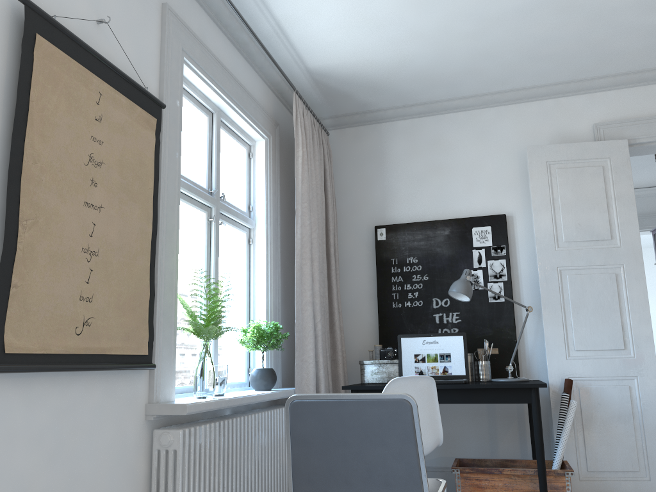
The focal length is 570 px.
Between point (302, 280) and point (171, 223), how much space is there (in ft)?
4.00

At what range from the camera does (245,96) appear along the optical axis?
340 centimetres

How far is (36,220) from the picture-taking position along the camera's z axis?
1.72 meters

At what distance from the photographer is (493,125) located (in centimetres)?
422

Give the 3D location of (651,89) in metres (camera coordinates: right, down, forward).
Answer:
(2.25, -1.16, 3.95)

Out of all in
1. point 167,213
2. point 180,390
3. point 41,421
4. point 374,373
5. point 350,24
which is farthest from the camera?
point 374,373

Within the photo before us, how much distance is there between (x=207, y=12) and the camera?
3.03 meters

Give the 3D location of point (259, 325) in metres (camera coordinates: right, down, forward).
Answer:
(-0.39, 0.39, 3.20)

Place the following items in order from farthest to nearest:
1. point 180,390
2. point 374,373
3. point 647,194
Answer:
point 647,194, point 374,373, point 180,390

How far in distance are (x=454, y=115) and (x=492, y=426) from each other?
7.47 ft

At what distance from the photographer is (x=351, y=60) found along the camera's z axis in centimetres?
368

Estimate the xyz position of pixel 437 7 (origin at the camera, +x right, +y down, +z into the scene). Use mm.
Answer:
(606, -1381, 3150)

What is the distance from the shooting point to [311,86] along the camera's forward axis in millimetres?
4002

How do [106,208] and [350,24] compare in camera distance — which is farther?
[350,24]

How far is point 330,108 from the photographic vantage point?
4.36 meters

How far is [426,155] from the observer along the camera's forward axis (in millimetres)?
4326

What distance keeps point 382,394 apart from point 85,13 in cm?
172

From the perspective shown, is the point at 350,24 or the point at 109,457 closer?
the point at 109,457

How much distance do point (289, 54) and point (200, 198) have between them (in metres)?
1.23

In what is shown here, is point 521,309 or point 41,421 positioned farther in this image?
point 521,309

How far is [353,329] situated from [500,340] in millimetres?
1052

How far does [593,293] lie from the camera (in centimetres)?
371

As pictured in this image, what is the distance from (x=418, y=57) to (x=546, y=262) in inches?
62.4
